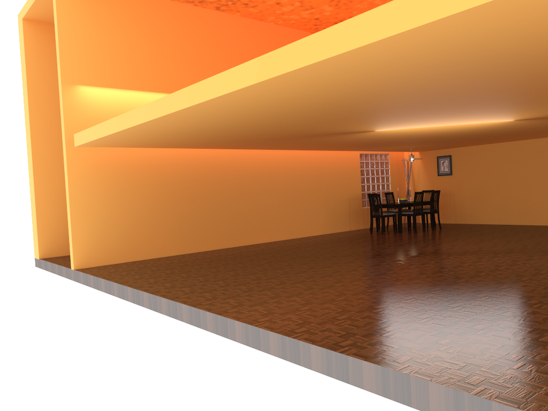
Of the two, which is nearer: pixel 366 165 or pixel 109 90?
pixel 109 90

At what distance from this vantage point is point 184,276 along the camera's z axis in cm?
570

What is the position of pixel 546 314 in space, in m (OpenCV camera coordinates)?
(1.92, 0.77, 3.34)

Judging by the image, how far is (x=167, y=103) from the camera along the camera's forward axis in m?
4.27

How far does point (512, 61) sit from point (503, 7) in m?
1.09

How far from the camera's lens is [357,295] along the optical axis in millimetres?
4228

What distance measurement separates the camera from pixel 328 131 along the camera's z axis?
624cm

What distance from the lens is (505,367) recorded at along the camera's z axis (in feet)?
8.02

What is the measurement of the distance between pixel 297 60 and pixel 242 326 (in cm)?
195

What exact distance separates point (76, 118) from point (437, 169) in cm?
789

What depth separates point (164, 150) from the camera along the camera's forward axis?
7.70 m

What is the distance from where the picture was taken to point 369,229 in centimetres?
1046

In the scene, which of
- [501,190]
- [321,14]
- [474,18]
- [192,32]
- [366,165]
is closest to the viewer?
[474,18]

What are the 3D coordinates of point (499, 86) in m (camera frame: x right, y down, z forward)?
(1.82, -0.96, 3.83)

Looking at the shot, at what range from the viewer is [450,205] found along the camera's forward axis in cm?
1089

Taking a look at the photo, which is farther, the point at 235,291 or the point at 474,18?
the point at 235,291

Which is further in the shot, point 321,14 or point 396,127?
point 321,14

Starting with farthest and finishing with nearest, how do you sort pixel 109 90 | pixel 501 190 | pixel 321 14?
pixel 501 190 → pixel 321 14 → pixel 109 90

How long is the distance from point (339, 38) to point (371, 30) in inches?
8.9

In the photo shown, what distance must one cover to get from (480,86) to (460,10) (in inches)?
75.6

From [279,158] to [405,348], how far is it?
6.70 m

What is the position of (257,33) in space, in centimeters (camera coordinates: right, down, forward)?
(-32, -322, 892)

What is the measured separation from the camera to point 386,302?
3.94 metres
